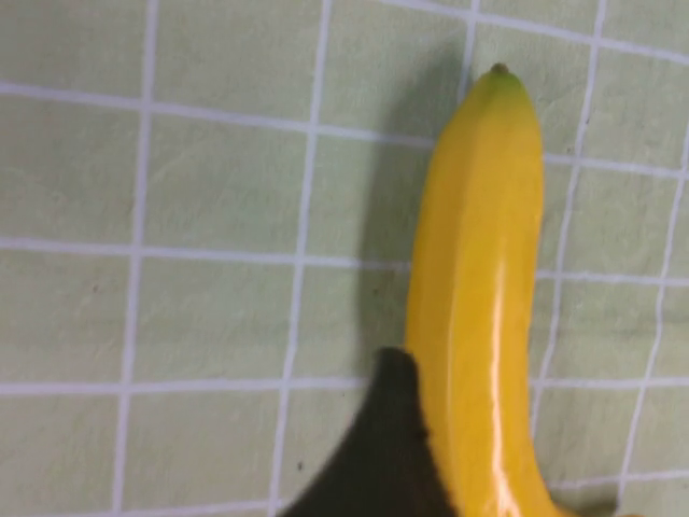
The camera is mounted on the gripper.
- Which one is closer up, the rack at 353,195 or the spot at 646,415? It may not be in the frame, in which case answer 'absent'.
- absent
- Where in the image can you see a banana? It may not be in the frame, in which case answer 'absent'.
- 475,279
